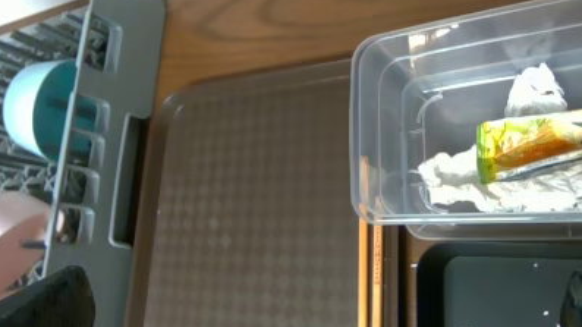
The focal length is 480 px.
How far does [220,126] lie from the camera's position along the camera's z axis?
520mm

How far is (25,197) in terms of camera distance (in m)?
0.487

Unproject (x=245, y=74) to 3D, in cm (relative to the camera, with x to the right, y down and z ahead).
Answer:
(-4.9, -9.8, 52.0)

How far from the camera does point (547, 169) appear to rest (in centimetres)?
32.0

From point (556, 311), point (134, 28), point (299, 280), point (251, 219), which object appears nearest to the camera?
point (556, 311)

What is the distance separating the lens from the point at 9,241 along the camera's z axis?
45.1 centimetres

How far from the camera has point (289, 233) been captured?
1.471ft

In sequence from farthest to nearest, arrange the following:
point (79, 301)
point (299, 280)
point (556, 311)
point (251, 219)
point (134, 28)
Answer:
point (134, 28) → point (251, 219) → point (299, 280) → point (556, 311) → point (79, 301)

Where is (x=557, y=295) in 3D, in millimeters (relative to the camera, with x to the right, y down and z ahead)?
(186, 92, 325)

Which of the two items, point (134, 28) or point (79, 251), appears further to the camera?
point (134, 28)

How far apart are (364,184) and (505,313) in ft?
0.473

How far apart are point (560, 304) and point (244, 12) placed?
42.2 cm

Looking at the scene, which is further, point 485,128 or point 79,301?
point 485,128

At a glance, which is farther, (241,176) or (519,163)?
(241,176)

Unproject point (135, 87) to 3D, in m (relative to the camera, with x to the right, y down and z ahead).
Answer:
(-0.182, -0.090, 0.568)

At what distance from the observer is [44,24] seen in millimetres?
640

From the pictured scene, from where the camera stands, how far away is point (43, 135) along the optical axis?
513 mm

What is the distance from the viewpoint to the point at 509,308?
33.9 centimetres

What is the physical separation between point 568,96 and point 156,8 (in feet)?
1.583

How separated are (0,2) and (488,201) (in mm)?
785

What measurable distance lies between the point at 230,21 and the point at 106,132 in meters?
0.187

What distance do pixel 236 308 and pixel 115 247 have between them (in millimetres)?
164

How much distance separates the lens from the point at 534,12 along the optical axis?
0.304 metres
